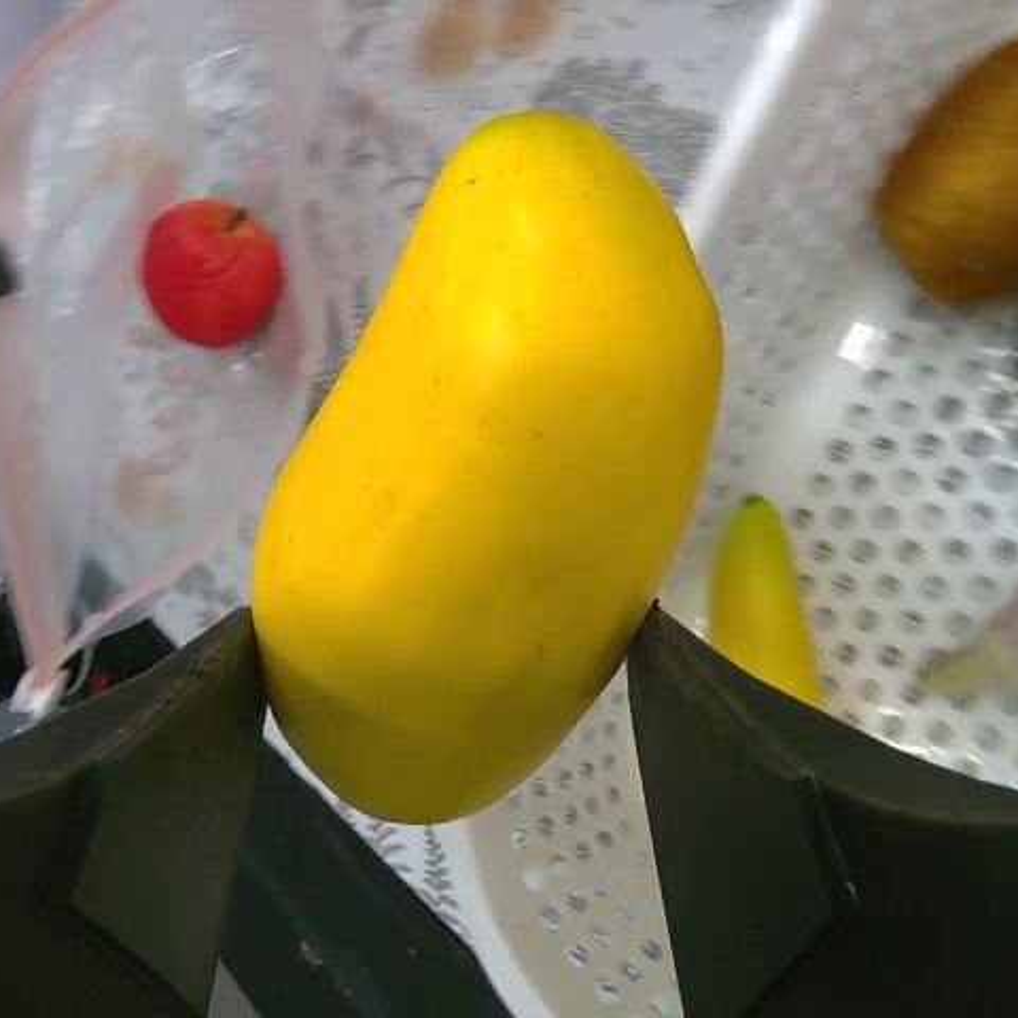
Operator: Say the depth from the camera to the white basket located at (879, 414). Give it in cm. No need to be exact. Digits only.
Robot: 25
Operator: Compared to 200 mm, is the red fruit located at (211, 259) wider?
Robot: No
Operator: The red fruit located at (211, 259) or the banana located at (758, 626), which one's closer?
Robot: banana
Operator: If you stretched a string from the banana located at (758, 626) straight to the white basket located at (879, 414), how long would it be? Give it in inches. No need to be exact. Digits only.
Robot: 3
